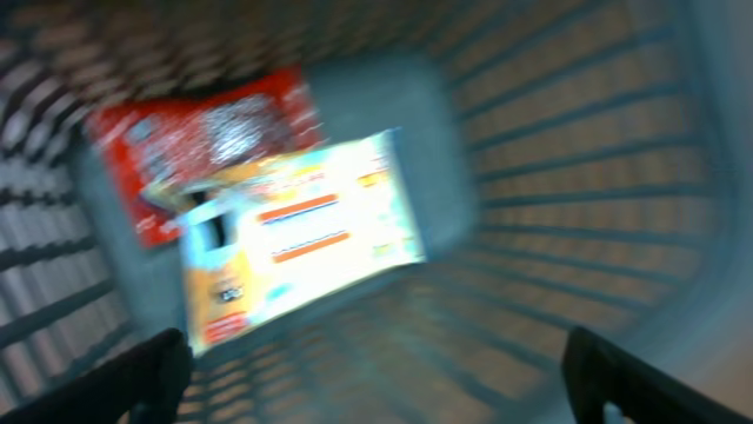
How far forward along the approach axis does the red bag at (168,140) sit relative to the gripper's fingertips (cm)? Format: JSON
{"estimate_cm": 22.0}
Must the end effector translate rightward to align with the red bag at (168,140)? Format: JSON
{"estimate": false}
